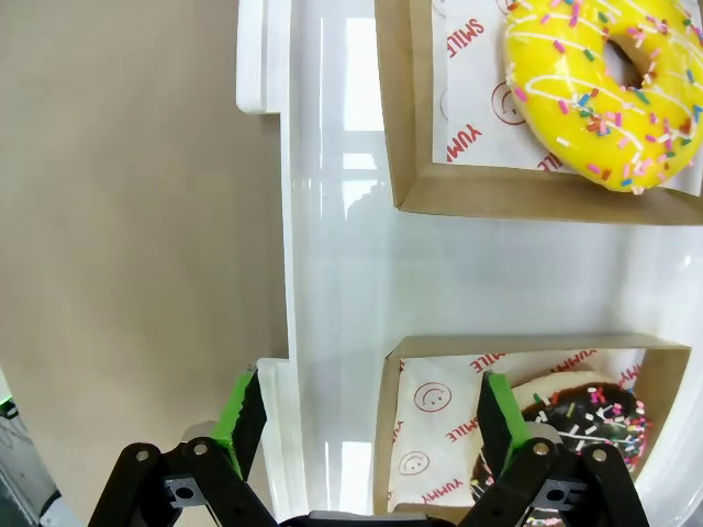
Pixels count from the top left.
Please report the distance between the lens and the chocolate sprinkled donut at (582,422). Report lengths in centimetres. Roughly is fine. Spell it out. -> fourteen centimetres
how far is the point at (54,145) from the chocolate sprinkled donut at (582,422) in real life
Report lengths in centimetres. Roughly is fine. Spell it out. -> twenty-nine centimetres
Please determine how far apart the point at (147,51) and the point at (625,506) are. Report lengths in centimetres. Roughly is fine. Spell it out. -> twenty-three centimetres
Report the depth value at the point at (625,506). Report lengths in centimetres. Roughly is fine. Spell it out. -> six centimetres
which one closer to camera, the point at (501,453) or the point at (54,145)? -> the point at (501,453)
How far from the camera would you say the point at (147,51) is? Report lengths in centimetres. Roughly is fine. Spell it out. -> fifteen centimetres
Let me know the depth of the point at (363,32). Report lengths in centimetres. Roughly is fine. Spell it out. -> thirteen centimetres
